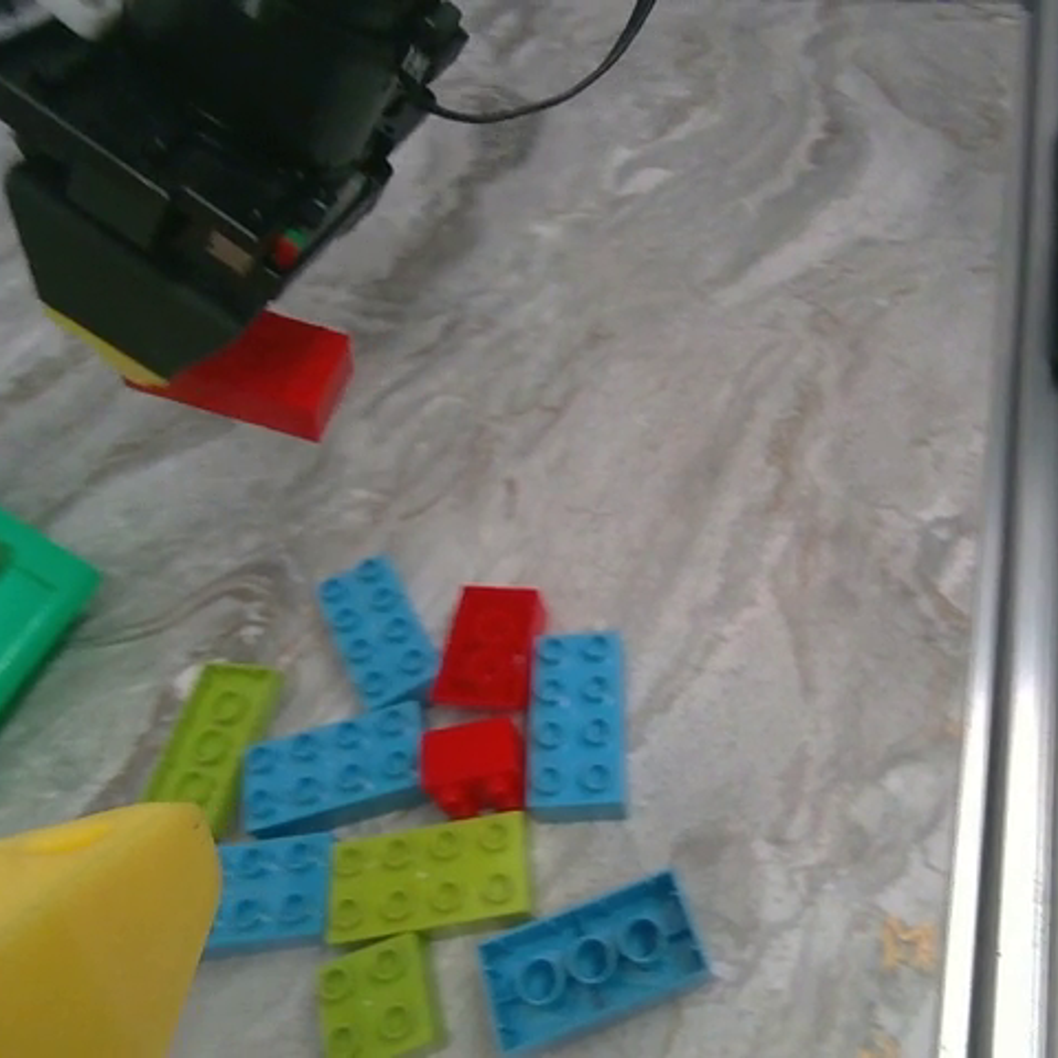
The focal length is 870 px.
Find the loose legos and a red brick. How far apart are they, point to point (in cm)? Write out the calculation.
Loose legos: pixel (446, 772), depth ≈ 28.1 cm
Red brick: pixel (243, 375), depth ≈ 26.3 cm
Offset across the image ≈ 13.9 cm
Depth offset = 28.1 - 26.3 = 1.8 cm
Distance = √(offset across the image² + depth offset²) = √(13.9² + 1.8²) = 14.0 cm
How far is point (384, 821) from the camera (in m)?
0.304
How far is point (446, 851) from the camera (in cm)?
27.8
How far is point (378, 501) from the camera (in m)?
0.392
